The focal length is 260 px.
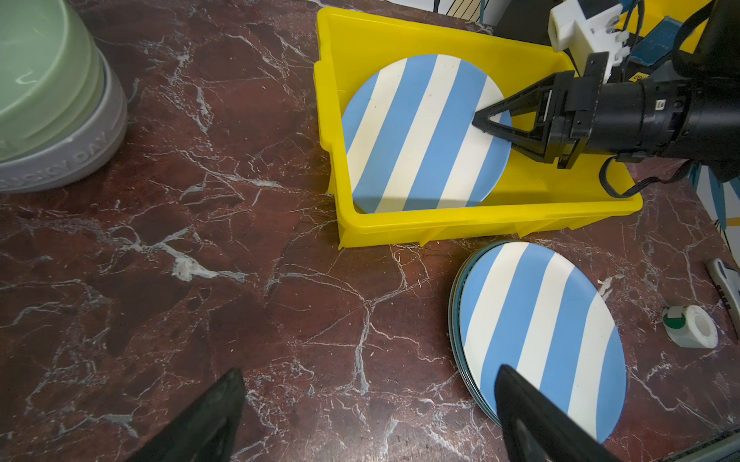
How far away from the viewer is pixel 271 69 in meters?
0.361

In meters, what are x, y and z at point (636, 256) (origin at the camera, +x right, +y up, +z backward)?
(0.431, -0.040, -0.418)

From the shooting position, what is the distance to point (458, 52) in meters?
0.346

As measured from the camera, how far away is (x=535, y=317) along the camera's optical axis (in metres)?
0.310

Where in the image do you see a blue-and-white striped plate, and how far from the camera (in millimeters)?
(420,136), 299 millimeters

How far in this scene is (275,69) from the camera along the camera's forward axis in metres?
0.363

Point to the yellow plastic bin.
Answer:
(480, 226)

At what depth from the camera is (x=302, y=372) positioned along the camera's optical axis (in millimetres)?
248

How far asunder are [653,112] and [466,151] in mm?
146

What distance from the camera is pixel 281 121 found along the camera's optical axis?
33.6 centimetres

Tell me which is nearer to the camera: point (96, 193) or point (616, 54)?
point (616, 54)

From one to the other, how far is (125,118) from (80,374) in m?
0.215

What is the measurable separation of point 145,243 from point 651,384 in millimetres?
630

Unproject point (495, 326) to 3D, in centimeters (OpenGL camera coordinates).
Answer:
(14.2, -10.2, -29.3)

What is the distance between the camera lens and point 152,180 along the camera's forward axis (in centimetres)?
27.4

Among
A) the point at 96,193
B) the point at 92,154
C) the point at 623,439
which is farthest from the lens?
the point at 623,439

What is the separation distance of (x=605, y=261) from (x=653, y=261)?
0.107 meters

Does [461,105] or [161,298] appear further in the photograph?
[461,105]

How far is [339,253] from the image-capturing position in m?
0.296
